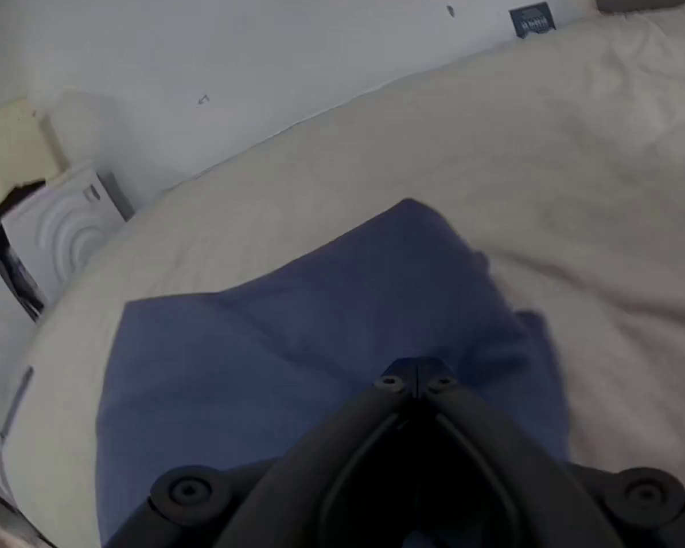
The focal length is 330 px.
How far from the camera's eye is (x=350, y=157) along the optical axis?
416 millimetres

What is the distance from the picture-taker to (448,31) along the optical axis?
34.74 inches

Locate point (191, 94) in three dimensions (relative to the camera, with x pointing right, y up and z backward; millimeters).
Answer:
(-631, 655, -1081)

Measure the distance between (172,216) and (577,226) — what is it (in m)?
0.758

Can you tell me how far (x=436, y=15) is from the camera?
85.2cm

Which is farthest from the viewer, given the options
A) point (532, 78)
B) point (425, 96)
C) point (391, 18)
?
point (391, 18)

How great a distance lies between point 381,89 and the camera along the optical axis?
894 millimetres

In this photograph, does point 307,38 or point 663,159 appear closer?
point 663,159

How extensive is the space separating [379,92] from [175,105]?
0.847 metres

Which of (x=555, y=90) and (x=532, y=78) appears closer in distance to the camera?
(x=555, y=90)

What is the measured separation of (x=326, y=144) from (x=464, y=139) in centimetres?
29.7

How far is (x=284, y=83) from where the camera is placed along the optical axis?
1.047m

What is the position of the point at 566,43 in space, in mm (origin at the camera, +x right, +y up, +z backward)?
(478, 510, -469)

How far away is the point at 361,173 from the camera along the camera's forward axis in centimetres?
35.2

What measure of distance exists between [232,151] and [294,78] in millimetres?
384

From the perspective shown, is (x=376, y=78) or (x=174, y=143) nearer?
(x=376, y=78)

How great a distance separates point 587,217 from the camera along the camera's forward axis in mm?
157

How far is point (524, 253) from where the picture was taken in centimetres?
16.7

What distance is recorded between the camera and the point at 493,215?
0.199 metres

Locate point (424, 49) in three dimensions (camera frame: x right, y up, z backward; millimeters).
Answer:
(258, 791, -934)

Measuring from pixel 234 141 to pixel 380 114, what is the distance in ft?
2.766

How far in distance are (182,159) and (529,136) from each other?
1.362 m

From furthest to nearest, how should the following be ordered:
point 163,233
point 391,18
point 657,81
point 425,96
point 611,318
point 391,18
point 163,233
point 425,96
point 657,81
point 611,318
